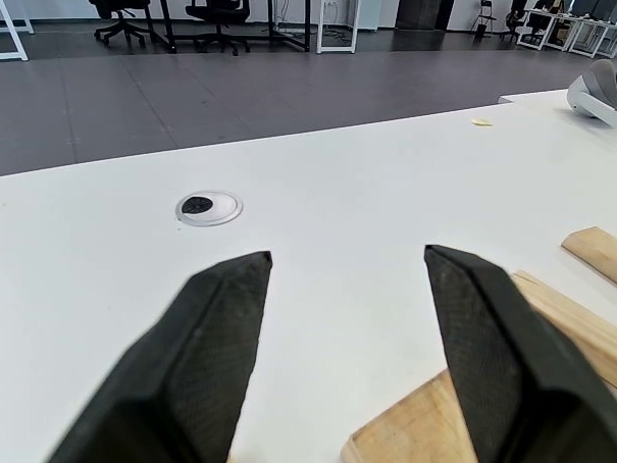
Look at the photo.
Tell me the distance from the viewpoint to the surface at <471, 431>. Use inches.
~2.6 in
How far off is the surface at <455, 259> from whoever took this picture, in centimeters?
~7.6 cm
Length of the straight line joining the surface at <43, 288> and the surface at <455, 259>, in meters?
~0.295 m
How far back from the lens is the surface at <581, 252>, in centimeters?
~29.7 cm
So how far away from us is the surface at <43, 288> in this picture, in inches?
~9.8 in
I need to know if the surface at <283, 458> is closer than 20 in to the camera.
Yes
